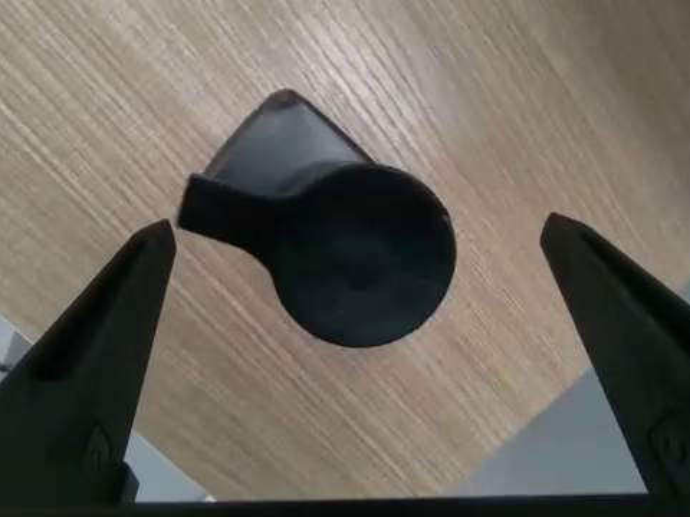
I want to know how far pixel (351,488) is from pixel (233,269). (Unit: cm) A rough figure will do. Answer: 13 cm.
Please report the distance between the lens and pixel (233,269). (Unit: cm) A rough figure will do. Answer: 21 cm.
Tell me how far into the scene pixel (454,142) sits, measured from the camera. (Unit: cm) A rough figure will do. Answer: 22 cm.
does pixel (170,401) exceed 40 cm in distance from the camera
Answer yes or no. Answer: No.
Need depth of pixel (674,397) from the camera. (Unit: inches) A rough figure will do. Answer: 3 in.
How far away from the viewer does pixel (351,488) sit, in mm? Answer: 245 mm.
